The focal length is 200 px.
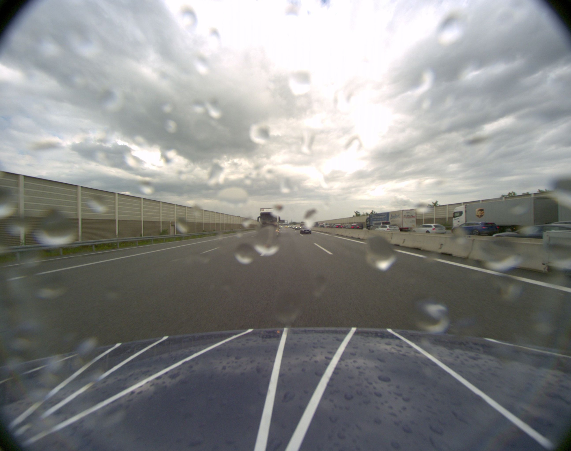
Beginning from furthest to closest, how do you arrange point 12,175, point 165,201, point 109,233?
point 165,201 > point 109,233 > point 12,175

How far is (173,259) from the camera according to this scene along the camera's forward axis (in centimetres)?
1054

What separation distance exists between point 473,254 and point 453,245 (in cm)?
39

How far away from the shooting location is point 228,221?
6636 cm

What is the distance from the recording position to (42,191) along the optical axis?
15771 mm

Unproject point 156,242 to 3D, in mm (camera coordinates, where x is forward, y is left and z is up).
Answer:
(23257, 15136, -1669)

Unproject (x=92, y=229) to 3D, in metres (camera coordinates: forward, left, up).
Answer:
(19.70, 19.03, -0.18)

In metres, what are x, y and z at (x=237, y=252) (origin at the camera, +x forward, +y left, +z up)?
(12.67, 3.09, -1.53)

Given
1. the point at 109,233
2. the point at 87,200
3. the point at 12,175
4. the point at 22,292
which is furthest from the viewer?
the point at 109,233

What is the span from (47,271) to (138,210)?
20.3 metres

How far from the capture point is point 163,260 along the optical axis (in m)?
10.3

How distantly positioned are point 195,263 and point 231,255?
244cm

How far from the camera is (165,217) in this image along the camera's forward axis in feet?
105

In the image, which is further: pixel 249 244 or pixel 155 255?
pixel 249 244

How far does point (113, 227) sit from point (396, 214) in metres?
42.9

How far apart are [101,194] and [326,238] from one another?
24.4 meters

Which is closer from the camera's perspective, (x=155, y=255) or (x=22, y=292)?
(x=22, y=292)

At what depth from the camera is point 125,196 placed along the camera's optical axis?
78.4 feet

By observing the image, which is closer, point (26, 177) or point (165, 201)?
point (26, 177)

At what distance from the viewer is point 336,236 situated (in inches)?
1001

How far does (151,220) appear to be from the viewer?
28526 mm

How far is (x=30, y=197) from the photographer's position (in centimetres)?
1505

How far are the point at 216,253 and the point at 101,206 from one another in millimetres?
17714
